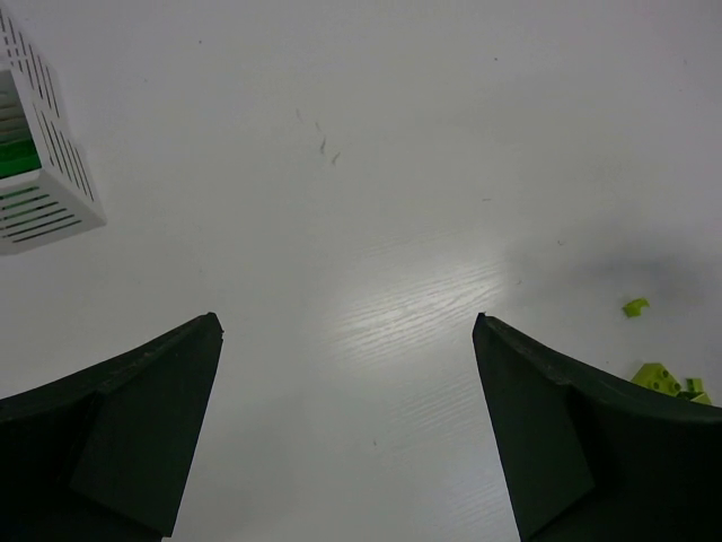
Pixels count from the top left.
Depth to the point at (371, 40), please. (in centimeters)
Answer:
Roughly 46.2 cm
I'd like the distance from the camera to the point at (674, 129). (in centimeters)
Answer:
Roughly 51.1 cm
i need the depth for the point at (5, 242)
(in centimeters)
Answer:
Roughly 33.1 cm
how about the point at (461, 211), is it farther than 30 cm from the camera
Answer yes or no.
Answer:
Yes
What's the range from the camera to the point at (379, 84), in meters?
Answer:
Roughly 0.451 m
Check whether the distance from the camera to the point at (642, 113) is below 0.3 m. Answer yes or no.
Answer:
No
